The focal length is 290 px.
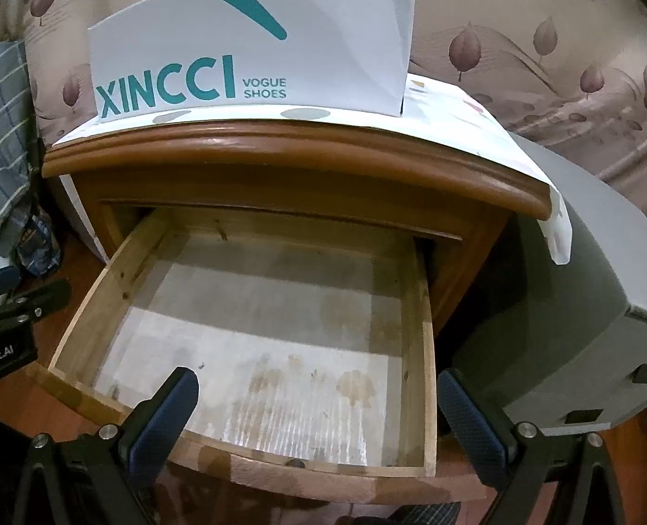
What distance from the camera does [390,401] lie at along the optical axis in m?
0.26

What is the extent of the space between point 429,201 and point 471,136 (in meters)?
0.06

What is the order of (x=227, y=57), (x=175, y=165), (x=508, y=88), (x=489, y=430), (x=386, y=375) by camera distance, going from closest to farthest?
(x=489, y=430) → (x=227, y=57) → (x=175, y=165) → (x=386, y=375) → (x=508, y=88)

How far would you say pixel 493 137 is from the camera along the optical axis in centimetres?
18.4

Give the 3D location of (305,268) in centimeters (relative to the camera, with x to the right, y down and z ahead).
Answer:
(-2.4, 0.8, 37.3)

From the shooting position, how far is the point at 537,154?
32.3 centimetres

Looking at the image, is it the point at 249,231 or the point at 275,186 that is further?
the point at 249,231

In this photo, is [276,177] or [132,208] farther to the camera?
[132,208]

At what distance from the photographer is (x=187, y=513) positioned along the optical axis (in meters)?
0.31

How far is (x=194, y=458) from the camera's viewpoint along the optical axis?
0.376 ft

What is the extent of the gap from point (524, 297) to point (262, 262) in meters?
0.33

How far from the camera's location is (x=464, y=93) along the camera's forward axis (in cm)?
36.5

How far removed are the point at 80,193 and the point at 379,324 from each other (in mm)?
392

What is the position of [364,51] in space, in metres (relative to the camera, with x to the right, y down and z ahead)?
(0.027, -0.141, 0.152)

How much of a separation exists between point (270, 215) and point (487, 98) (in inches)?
18.29

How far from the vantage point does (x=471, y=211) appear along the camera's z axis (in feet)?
0.63

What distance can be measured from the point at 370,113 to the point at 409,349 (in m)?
0.22

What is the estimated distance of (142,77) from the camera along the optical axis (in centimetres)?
17.3

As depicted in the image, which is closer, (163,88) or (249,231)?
(163,88)

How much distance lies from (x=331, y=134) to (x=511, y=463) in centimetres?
16.8

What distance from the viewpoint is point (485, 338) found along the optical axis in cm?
33.4

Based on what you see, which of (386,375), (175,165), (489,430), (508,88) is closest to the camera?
(489,430)

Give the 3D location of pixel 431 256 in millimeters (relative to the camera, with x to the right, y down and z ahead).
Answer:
(114, -7, 291)
